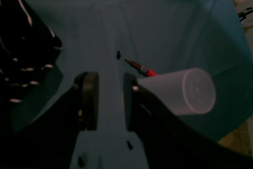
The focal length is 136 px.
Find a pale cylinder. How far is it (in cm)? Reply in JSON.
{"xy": [179, 91], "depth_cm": 18.8}
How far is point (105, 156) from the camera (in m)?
0.247
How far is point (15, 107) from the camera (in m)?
0.203
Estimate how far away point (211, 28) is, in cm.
48.7
